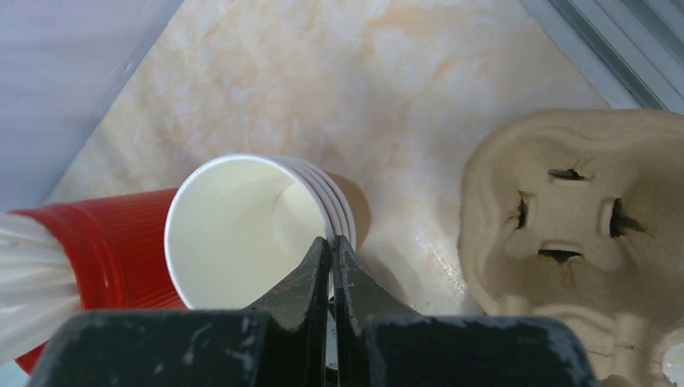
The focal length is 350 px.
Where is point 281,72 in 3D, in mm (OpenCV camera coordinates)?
(-51, -102, 290)

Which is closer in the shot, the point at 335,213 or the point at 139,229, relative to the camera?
the point at 335,213

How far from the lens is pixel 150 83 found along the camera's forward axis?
0.35 metres

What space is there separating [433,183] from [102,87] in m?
0.35

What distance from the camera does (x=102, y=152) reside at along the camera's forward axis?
39.0cm

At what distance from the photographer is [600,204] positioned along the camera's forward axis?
18.3 cm

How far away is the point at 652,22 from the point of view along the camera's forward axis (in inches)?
8.43

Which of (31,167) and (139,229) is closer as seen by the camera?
(139,229)

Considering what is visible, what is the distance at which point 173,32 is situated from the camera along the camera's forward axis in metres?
0.33

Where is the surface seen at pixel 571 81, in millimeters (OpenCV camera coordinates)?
(140, -70, 212)

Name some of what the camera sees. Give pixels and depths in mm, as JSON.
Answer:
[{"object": "pulp carrier", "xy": [581, 225], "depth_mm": 188}]

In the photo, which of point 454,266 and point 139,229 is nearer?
point 139,229

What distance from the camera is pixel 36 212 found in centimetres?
19.2

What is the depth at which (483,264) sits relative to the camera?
0.17 metres

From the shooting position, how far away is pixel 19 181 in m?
0.40

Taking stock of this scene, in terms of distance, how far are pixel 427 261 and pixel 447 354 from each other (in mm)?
238

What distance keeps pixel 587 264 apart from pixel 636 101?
112 mm

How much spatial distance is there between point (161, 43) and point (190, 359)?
0.38m
